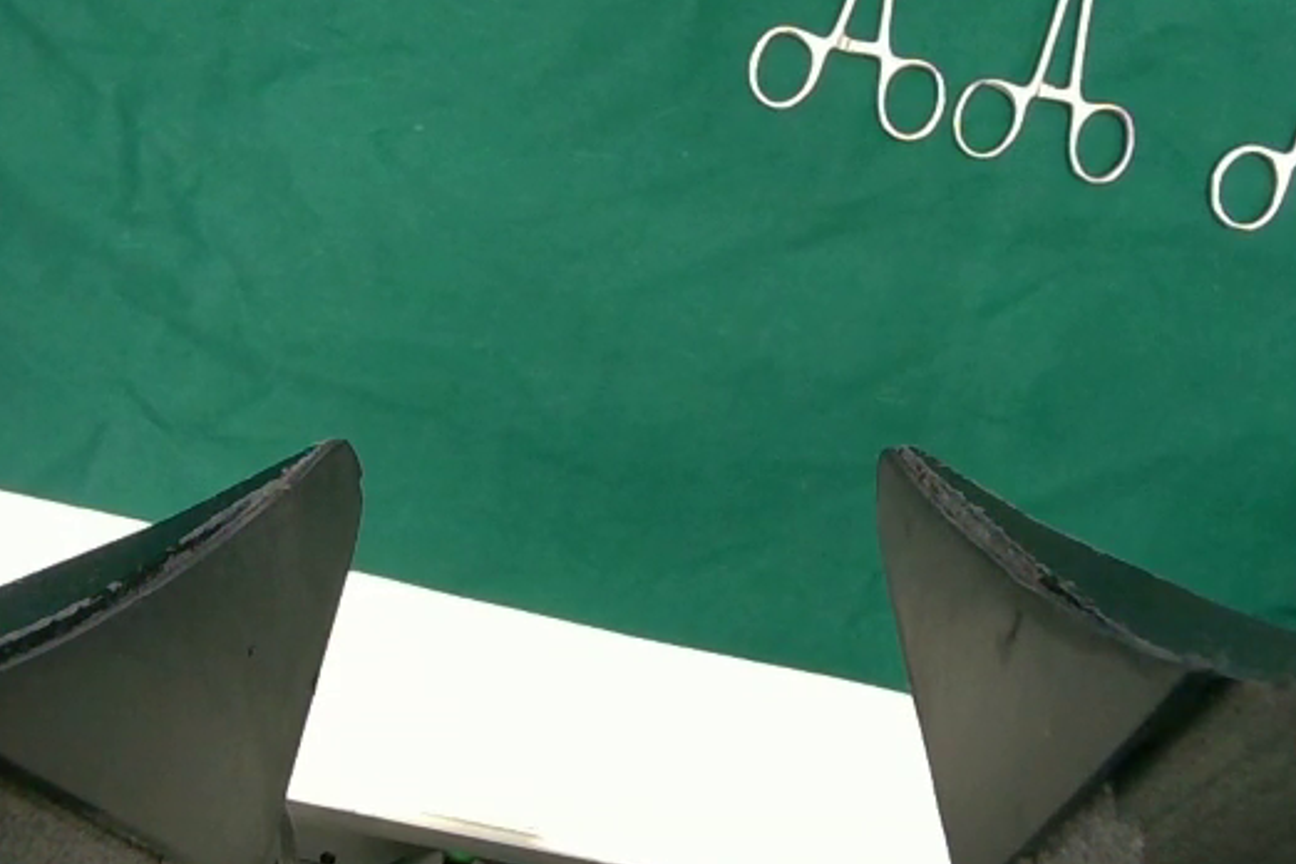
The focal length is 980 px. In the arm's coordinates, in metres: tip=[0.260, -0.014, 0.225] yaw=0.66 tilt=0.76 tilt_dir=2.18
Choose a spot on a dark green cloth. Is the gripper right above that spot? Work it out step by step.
Dark green cloth: pixel (306, 103)
Where the gripper would land: (620, 326)
Error right in the picture ≈ -0.109 m
Error up in the picture ≈ 0.078 m
Picture right, in the arm's axes = (cos(yaw), sin(yaw)) = (cos(0.66), sin(0.66)) = (0.790, 0.613)
Picture up, in the arm's axes = (-sin(yaw), cos(yaw)) = (-0.613, 0.790)
Move = error right × picture right + error up × picture up = -0.109 × (0.790, 0.613) + 0.078 × (-0.613, 0.790) = (-0.134, -0.005) m
Target = tip + move = (0.260, -0.014) + (-0.134, -0.005) = (0.126, -0.019) m
Distance to move = √((-0.134)² + (-0.005)²) = 0.134 m
Lined up (within 0.02 m)? 0.134 ≥ 0.02, so no
